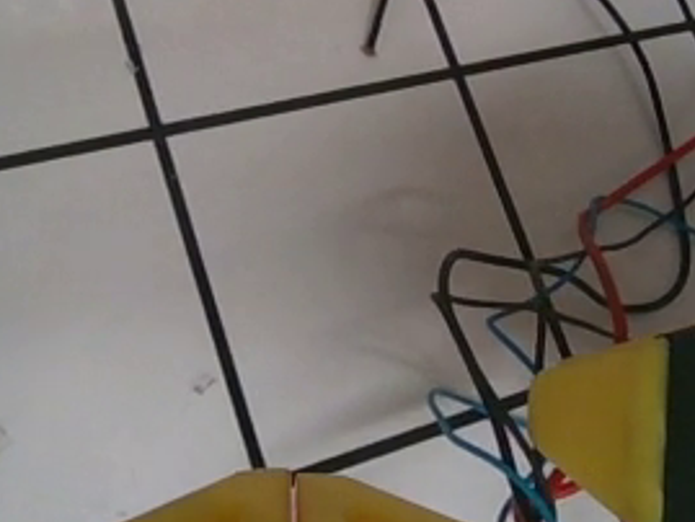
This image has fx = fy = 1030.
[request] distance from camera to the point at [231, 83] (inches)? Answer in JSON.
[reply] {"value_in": 11.6}
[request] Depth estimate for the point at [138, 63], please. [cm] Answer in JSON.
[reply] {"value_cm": 28.4}
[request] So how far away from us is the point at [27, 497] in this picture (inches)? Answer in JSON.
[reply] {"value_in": 9.7}
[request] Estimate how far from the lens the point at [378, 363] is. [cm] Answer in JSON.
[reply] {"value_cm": 28.9}
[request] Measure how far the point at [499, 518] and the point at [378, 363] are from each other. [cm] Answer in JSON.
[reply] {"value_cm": 5.3}
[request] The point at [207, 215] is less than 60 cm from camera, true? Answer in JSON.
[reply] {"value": true}
